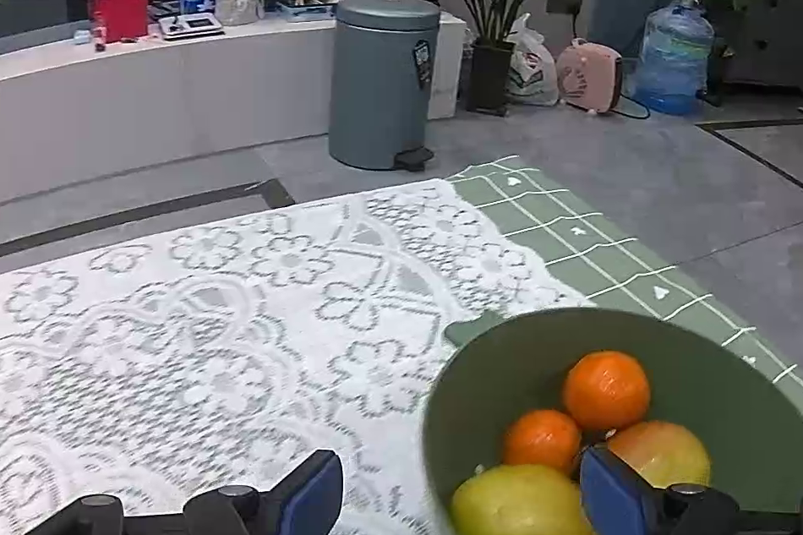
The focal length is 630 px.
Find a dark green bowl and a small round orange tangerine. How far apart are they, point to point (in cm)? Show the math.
Dark green bowl: at (510, 367), depth: about 32.1 cm
Small round orange tangerine: at (605, 394), depth: about 31.3 cm
Offset in the image plane: about 5.0 cm
Depth offset = 32.1 - 31.3 = 0.8 cm
Distance = sqrt(offset in the image plane^2 + depth offset^2) = sqrt(5.0^2 + 0.8^2) = 5.1 cm
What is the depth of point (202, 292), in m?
0.430
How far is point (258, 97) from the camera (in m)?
1.470
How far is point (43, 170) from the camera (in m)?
1.236
